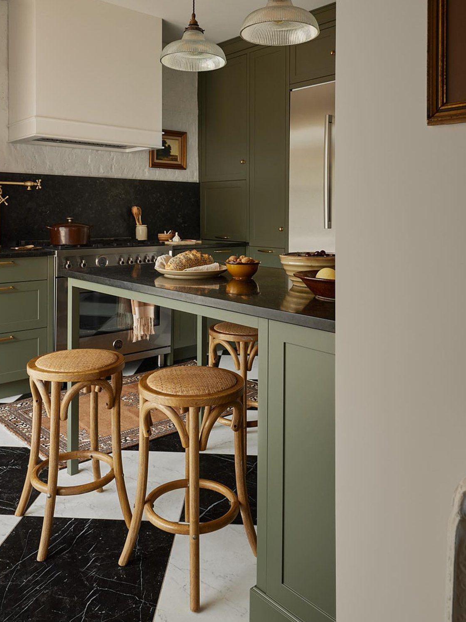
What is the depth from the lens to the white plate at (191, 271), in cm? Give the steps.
Opposite edges: (158, 273), (226, 270)
True span parallel to the image plane ≈ 25.8 cm
Span in pixels = √((226 - 158)² + (273 - 270)²) = 68 px
Focal length ≈ 590 px
Distance from the camera = focal length × true span / span in pixels = 590 × 25.8 / 68 = 223.9 cm
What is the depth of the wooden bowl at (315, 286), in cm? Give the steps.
Opposite edges: (294, 273), (335, 295)
True span parallel to the image plane ≈ 13.1 cm
Span in pixels = √((335 - 294)² + (295 - 273)²) = 47 px
Distance from the camera = focal length × true span / span in pixels = 590 × 13.1 / 47 = 164.4 cm
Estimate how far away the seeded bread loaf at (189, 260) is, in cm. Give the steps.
Opposite edges: (165, 268), (212, 258)
True span parallel to the image plane ≈ 19.3 cm
Span in pixels = √((212 - 165)² + (268 - 258)²) = 48 px
Distance from the camera = focal length × true span / span in pixels = 590 × 19.3 / 48 = 237.2 cm
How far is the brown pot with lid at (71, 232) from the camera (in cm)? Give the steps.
Opposite edges: (48, 229), (90, 229)
True span parallel to the image plane ≈ 28.5 cm
Span in pixels = 90 - 48 = 42 px
Distance from the camera = focal length × true span / span in pixels = 590 × 28.5 / 42 = 400.4 cm
